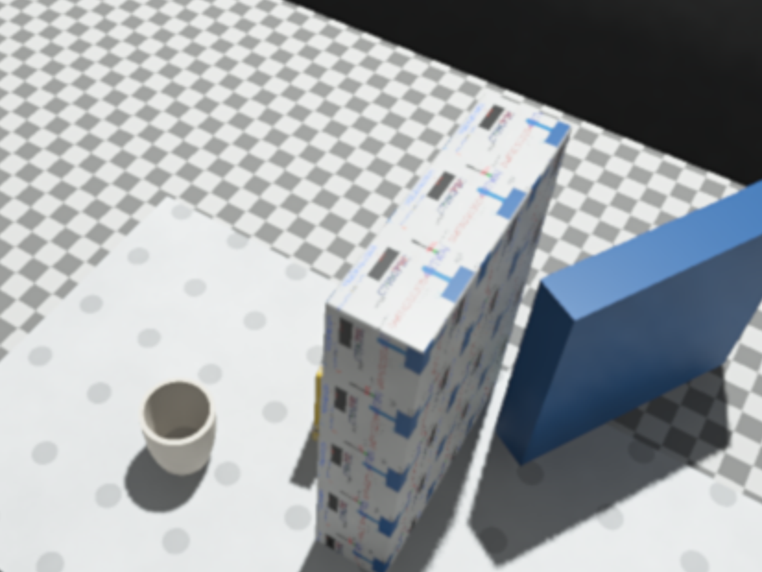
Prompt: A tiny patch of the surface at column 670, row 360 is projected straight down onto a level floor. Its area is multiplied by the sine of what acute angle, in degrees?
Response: ~0 deg

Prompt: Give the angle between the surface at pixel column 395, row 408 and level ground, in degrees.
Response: ~90 deg

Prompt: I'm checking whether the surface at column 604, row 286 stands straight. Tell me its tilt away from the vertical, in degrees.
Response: ~90 deg

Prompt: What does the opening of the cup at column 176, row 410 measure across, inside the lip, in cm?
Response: ~4.3 cm

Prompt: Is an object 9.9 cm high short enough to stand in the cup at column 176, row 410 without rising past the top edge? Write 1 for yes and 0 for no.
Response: 0

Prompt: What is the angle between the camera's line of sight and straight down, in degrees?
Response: ~38 deg

